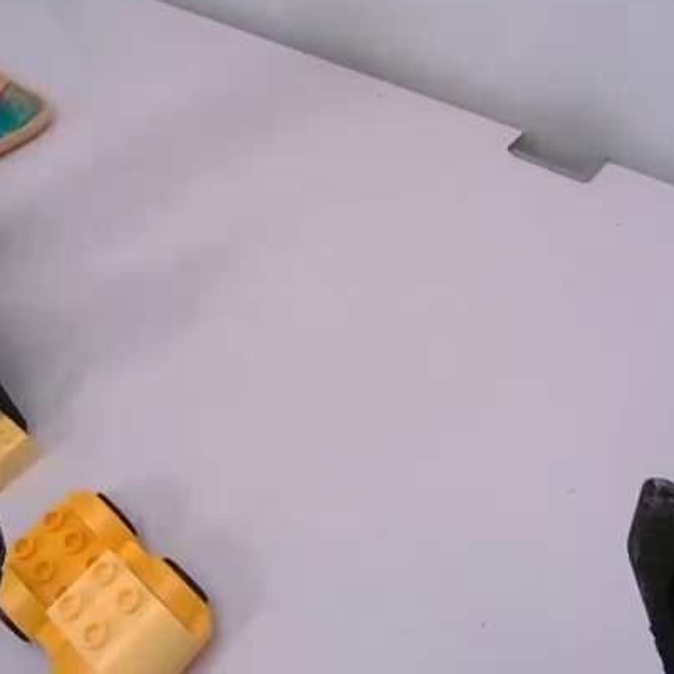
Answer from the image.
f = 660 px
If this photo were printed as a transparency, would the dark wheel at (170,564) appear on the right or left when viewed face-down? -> right
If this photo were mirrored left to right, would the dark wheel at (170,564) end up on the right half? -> yes
